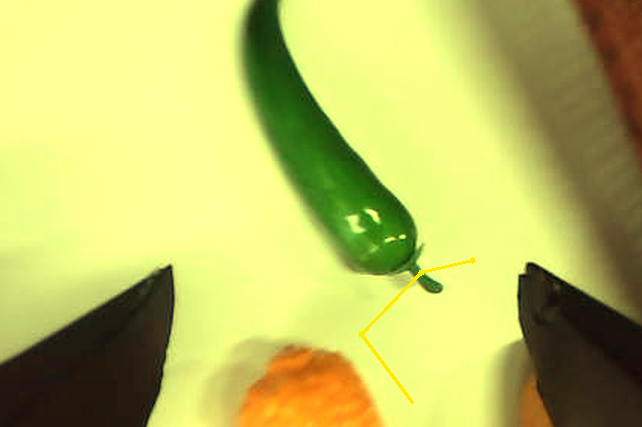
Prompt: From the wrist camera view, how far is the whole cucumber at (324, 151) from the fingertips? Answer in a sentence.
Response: From the end effector fingertips to the whole cucumber at (324, 151) it is 16.2 cm.

